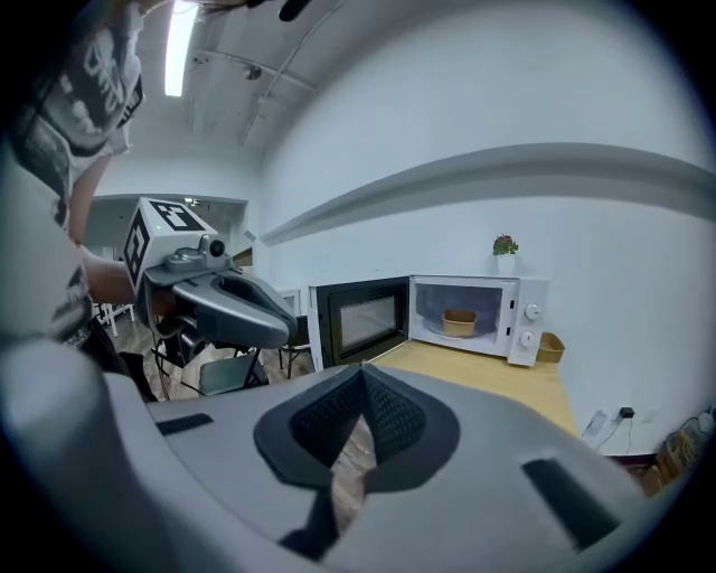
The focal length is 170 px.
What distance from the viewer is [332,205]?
129.1 centimetres

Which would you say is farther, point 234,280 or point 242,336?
point 234,280

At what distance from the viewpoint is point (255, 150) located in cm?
237.0

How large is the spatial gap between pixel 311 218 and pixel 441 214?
1.30 meters

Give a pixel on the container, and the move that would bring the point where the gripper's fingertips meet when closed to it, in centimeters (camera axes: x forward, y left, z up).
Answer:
(459, 323), offset (39.5, -33.8, -8.4)

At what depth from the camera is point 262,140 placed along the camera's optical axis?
2.19m

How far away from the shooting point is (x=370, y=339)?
0.49 m

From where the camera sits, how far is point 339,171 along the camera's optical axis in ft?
3.56

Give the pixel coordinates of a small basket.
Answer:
(547, 349)

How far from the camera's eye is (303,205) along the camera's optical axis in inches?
57.33

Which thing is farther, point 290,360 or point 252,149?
point 252,149

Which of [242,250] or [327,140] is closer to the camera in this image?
[327,140]

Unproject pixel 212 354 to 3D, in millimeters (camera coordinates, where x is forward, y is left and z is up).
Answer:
(1619, 1840, -899)

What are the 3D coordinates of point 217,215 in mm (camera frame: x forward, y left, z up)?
(3289, 3501, 1659)

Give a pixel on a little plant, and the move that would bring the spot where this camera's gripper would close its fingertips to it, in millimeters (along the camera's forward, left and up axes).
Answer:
(505, 244), offset (420, -573, 200)

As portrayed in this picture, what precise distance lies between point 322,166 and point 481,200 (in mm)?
1202

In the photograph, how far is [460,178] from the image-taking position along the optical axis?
2.291ft

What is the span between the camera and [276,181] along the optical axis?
1.96m

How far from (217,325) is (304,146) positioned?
2026 mm

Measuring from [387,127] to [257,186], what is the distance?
9.114 ft
